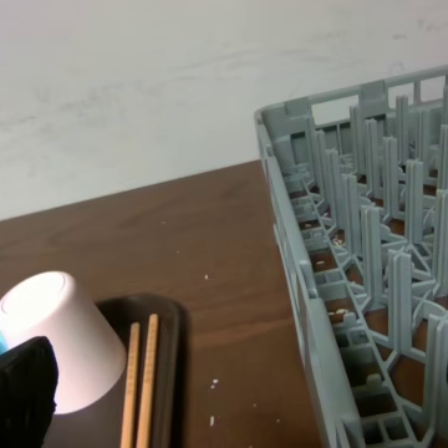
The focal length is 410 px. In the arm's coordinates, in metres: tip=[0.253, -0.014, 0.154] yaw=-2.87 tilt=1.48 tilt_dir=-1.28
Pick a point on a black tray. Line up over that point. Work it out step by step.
Black tray: at (90, 427)
Going straight down, the gripper lands: below the image
Gap right in the image: about -0.145 m
Gap up in the image: about 0.105 m
Image right, in the arm's axes = (cos(yaw), sin(yaw)) = (cos(-2.87), sin(-2.87)) = (-0.963, -0.268)
Image up, in the arm's axes = (-sin(yaw), cos(yaw)) = (0.268, -0.963)
Move = gap right * image right + gap up * image up = -0.145 * (-0.963, -0.268) + 0.105 * (0.268, -0.963) = (0.168, -0.062) m
Target = tip + move = (0.253, -0.014) + (0.168, -0.062) = (0.421, -0.076) m
Distance to move = sqrt(0.168^2 + (-0.062)^2) = 0.179 m
Lined up to begin with (within 0.02 m)? 0.179 >= 0.02, so no
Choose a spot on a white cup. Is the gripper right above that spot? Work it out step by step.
White cup: at (45, 309)
Going straight down, the gripper lands: below the image
Gap right in the image: about -0.153 m
Gap up in the image: about 0.137 m
Image right, in the arm's axes = (cos(yaw), sin(yaw)) = (cos(-2.87), sin(-2.87)) = (-0.963, -0.268)
Image up, in the arm's axes = (-sin(yaw), cos(yaw)) = (0.268, -0.963)
Move = gap right * image right + gap up * image up = -0.153 * (-0.963, -0.268) + 0.137 * (0.268, -0.963) = (0.184, -0.091) m
Target = tip + move = (0.253, -0.014) + (0.184, -0.091) = (0.437, -0.105) m
Distance to move = sqrt(0.184^2 + (-0.091)^2) = 0.205 m
Lined up (within 0.02 m)? 0.205 >= 0.02, so no
